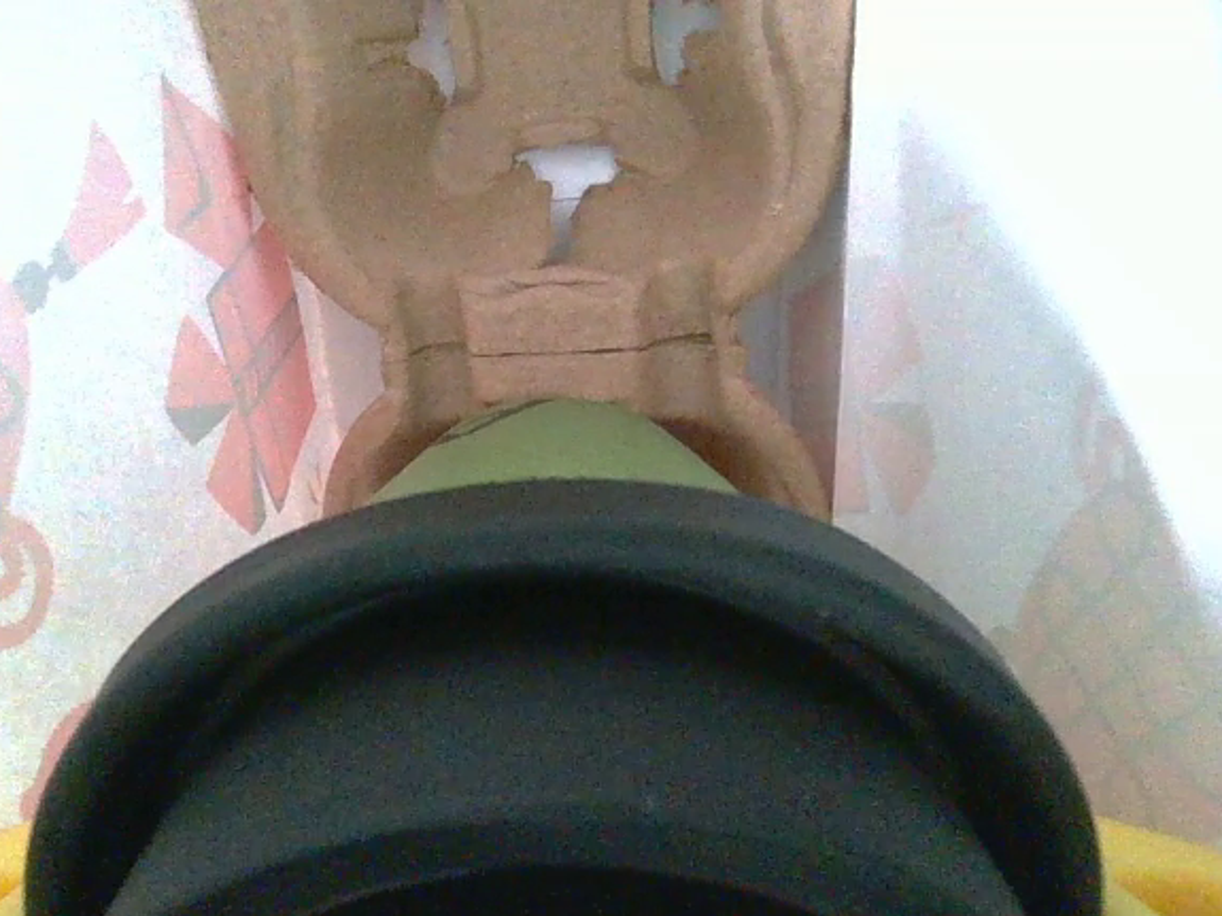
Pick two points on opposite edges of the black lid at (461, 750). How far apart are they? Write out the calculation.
Actual size ≈ 7.3 cm
Edges: (69, 750), (1063, 750)
Apparent size = 1063 - 69 = 994 px
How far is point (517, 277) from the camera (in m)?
0.149
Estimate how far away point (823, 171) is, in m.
0.142
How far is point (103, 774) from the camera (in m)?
0.061
